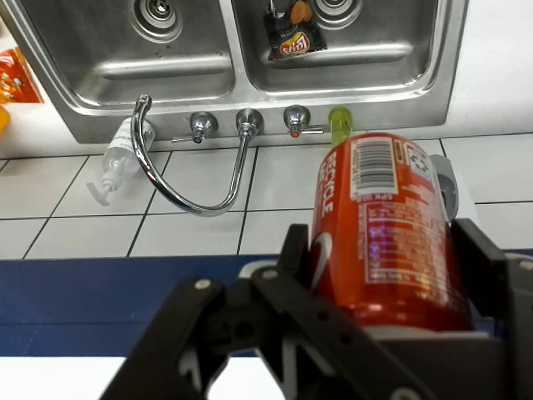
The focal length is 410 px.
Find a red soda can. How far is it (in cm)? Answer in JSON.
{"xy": [389, 225], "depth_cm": 13.7}
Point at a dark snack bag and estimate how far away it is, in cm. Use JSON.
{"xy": [294, 37], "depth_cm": 83.4}
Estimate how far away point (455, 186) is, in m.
0.66
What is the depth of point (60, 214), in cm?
84.1
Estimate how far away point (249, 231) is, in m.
0.76
